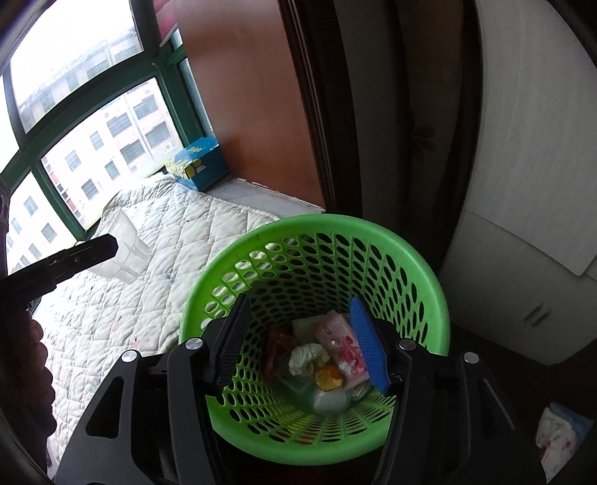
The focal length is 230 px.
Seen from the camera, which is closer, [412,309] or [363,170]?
[412,309]

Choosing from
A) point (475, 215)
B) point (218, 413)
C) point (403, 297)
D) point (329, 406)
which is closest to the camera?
point (218, 413)

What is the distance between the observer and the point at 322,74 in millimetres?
236

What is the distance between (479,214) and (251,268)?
463 mm

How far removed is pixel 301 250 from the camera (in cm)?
31.5

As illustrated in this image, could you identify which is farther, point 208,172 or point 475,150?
point 208,172

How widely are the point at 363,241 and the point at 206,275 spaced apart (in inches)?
7.58

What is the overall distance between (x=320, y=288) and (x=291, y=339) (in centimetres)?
10.4

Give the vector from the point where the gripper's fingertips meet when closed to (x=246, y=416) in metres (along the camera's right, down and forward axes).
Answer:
(-0.056, 0.142, 0.050)

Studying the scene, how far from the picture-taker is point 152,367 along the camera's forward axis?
0.06m

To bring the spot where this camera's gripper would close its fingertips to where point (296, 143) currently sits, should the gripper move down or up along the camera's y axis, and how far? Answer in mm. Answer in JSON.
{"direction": "up", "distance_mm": 181}

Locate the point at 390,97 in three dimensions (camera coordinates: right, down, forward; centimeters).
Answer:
(19.8, -31.5, 40.6)

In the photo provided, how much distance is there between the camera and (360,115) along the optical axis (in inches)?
13.01

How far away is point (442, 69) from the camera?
0.30 metres

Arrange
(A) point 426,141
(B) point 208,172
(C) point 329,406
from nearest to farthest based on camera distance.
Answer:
(C) point 329,406 → (A) point 426,141 → (B) point 208,172

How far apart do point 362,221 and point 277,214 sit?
18.3 cm

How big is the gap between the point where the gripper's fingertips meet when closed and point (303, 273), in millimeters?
219

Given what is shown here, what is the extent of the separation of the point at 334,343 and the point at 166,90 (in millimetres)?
979

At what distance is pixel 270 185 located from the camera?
459 millimetres

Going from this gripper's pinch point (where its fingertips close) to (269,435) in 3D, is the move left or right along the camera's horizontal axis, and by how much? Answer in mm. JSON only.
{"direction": "left", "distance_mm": 28}

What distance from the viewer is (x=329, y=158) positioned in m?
0.32

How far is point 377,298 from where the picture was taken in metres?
0.31

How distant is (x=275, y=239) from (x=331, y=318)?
162 mm

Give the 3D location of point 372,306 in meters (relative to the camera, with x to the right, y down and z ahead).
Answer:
(0.111, 0.101, 0.332)

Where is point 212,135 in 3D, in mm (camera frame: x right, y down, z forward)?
(-377, -452, 859)

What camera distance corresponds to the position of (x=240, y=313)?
9.8 cm

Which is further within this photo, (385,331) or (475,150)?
(475,150)
